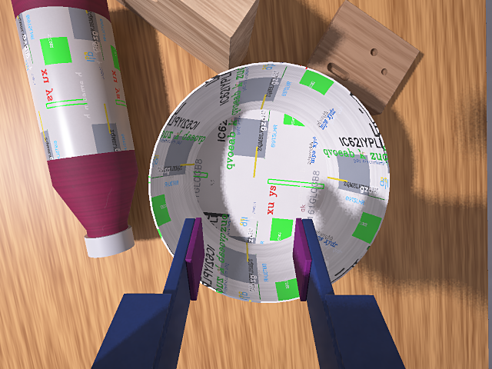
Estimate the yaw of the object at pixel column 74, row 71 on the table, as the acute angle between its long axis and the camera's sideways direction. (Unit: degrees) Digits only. 82
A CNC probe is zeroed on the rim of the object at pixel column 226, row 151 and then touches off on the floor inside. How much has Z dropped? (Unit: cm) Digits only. 5.5
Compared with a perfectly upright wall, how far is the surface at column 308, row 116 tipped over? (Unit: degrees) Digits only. 22
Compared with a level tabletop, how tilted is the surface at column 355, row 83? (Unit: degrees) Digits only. 0
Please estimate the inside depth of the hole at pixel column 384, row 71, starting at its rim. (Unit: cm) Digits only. 0.3
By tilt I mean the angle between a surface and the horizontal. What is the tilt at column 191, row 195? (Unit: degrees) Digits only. 68
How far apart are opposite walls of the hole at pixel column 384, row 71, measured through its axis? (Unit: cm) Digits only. 0.5
